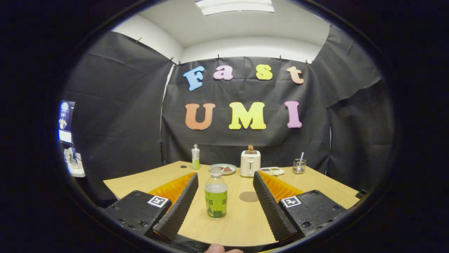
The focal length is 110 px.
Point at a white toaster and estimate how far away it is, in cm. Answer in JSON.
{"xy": [250, 159], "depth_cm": 60.9}
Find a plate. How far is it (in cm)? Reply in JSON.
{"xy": [223, 165], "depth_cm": 82.6}
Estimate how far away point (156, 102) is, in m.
0.92
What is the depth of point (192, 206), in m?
0.28
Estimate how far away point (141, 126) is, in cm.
77.1
